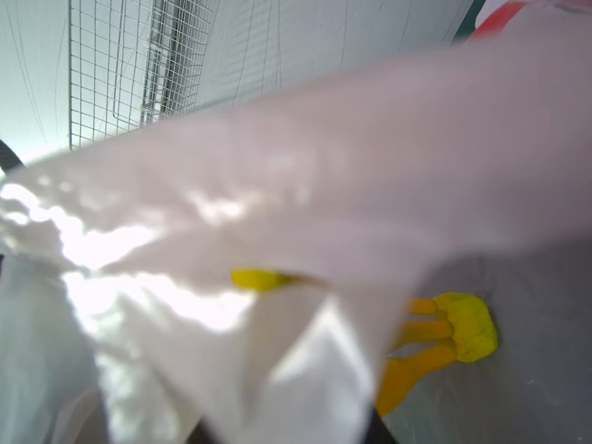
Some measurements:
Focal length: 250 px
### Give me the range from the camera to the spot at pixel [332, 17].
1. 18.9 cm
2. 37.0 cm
2.

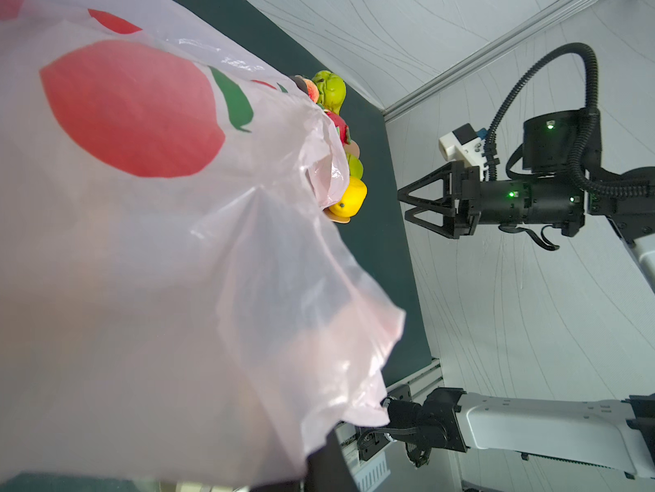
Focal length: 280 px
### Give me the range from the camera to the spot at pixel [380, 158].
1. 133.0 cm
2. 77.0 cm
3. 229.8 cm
2.

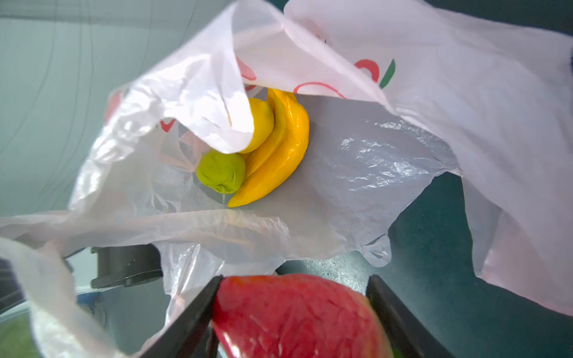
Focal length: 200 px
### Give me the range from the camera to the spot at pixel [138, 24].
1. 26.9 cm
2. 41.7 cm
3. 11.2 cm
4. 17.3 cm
2.

